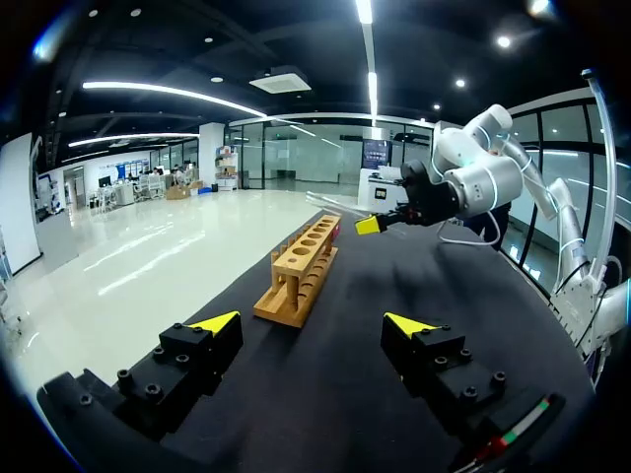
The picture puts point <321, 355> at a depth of 8 inches.
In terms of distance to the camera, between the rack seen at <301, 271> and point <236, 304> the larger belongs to point <236, 304>.
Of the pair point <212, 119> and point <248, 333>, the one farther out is point <212, 119>.
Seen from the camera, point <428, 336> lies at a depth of 3 inches.
